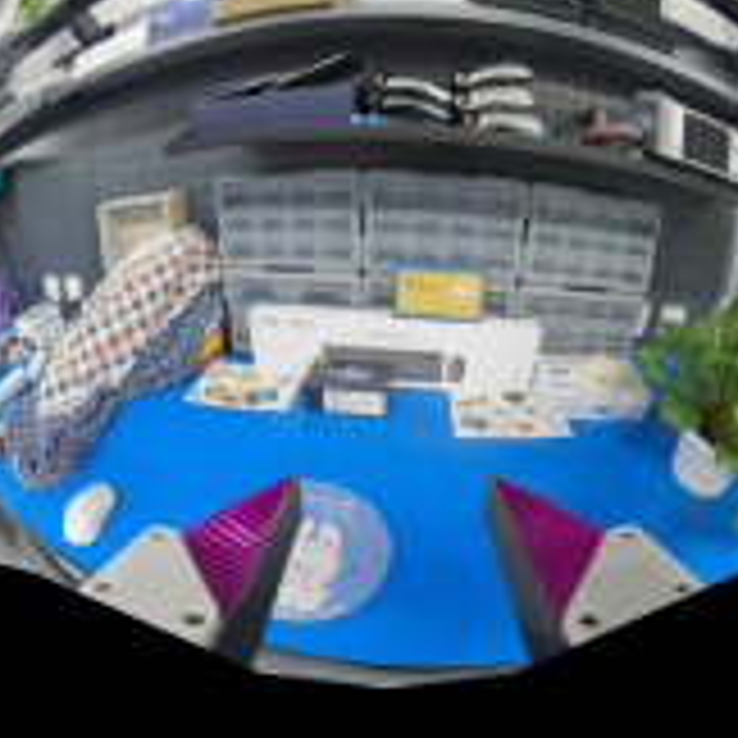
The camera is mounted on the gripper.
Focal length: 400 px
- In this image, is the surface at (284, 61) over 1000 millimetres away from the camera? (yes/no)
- no
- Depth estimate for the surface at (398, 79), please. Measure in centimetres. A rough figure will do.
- Estimated at 50 centimetres.
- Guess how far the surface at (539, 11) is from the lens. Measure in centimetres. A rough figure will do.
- 47 centimetres, roughly.
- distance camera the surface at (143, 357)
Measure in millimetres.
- Estimated at 680 millimetres.
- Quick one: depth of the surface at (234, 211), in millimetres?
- Approximately 688 millimetres.
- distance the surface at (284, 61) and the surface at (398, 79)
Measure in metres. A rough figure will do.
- 0.34 metres
